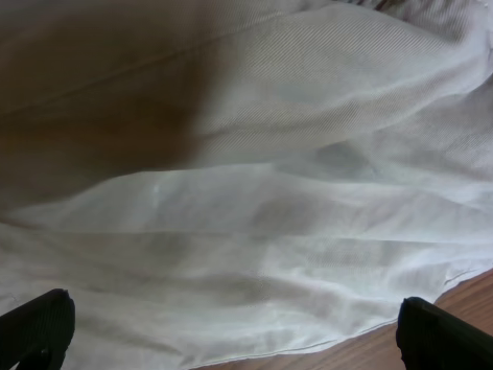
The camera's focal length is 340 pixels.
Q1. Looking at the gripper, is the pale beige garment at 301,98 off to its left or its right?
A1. right

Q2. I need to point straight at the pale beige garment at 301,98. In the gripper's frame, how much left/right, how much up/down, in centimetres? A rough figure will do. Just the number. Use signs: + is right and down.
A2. (3, -4)

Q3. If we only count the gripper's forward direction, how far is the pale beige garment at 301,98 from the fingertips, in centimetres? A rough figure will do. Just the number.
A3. 8

